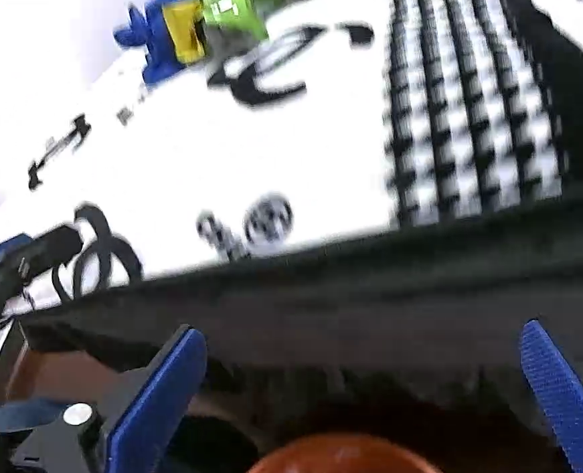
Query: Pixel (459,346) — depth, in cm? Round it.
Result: 22
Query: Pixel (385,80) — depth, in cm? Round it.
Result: 19
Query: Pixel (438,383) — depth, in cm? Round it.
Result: 28
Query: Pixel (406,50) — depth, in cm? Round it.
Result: 19
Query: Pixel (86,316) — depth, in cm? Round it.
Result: 28
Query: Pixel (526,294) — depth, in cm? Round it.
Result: 17
